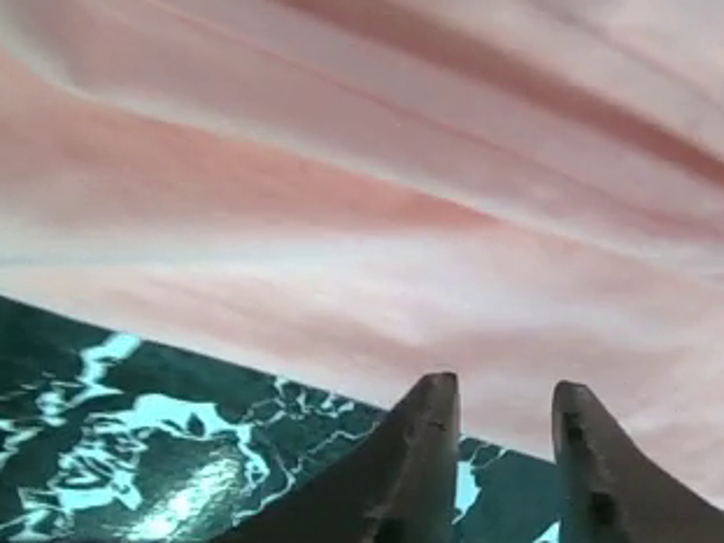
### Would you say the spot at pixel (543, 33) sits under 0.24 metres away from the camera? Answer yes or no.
Yes.

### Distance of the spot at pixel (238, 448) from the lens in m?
0.244

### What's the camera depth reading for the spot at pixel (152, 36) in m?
0.163

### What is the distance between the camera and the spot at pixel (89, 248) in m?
0.178

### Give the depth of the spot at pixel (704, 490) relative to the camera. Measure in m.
0.254

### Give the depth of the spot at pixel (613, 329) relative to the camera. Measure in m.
0.225

